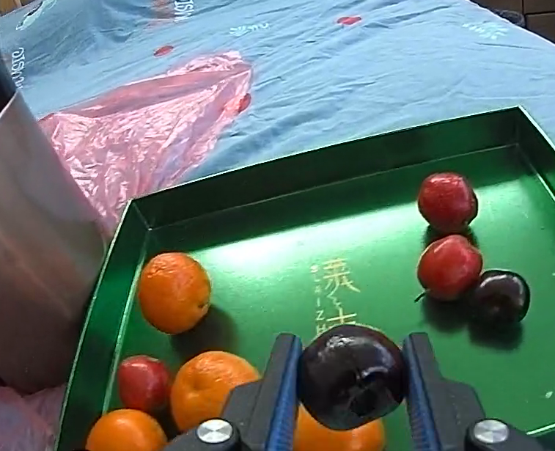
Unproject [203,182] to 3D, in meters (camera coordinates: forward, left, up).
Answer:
(0.326, 0.054, 0.031)

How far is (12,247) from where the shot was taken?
0.224m

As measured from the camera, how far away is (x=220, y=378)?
0.613ft

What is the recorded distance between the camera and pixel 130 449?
0.176 metres

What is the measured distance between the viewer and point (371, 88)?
0.429 meters

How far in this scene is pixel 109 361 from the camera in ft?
0.840

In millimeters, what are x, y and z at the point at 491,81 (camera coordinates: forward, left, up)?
(381, -201, 141)

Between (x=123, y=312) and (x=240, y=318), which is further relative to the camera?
(x=123, y=312)

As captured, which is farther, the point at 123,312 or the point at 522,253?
the point at 123,312

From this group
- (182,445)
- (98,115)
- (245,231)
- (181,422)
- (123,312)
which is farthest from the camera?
(98,115)

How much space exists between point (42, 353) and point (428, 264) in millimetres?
237

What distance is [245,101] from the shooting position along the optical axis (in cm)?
48.9

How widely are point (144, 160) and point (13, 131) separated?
169 millimetres

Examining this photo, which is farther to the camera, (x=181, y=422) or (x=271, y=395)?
(x=181, y=422)

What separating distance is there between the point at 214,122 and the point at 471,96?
0.843 ft

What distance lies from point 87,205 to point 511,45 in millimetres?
474

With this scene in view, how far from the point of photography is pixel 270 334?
0.241 metres

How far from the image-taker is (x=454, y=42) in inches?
19.21

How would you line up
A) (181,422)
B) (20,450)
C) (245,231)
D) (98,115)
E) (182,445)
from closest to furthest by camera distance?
(182,445)
(181,422)
(20,450)
(245,231)
(98,115)

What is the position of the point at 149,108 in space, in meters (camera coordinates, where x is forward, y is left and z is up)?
(0.543, 0.165, 0.146)

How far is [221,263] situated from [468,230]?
0.519ft

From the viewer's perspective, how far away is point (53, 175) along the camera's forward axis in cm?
25.8

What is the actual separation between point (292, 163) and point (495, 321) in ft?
0.580
